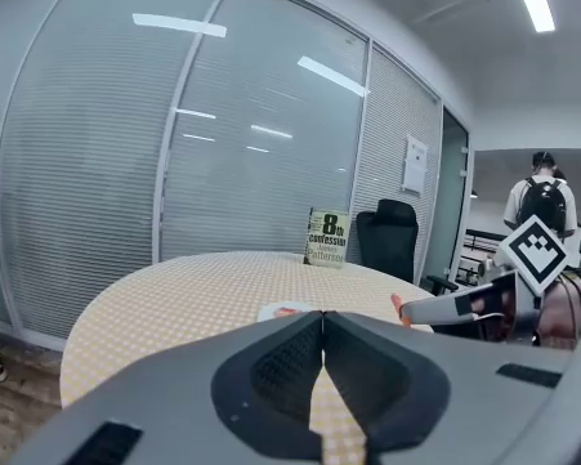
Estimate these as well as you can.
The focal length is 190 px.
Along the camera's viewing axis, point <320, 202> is 112.8 centimeters out.
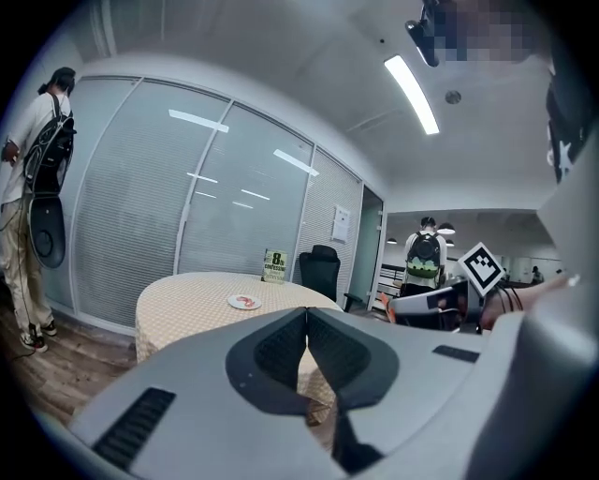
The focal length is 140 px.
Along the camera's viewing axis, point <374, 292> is 261.2 centimeters out.
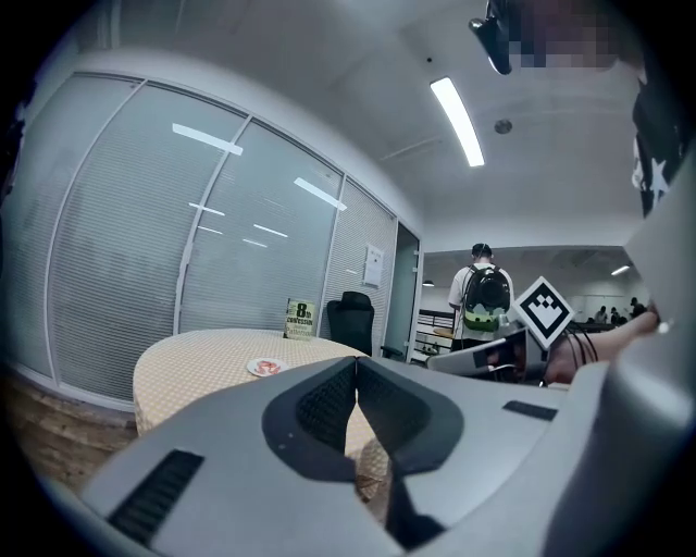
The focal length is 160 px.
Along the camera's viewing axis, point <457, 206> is 267.0 centimeters out.
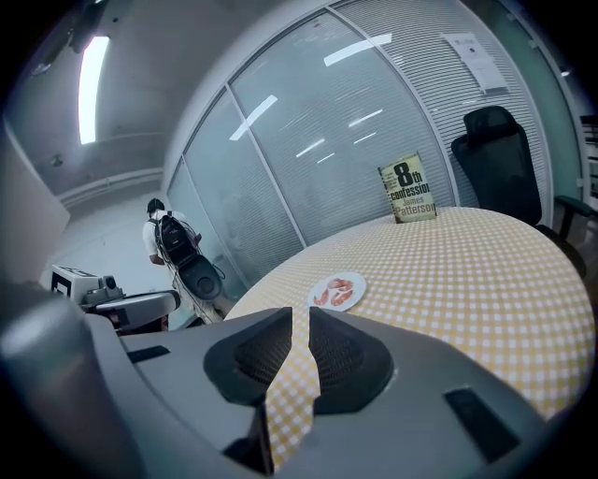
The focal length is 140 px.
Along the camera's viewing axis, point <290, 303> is 38.3 centimeters out.
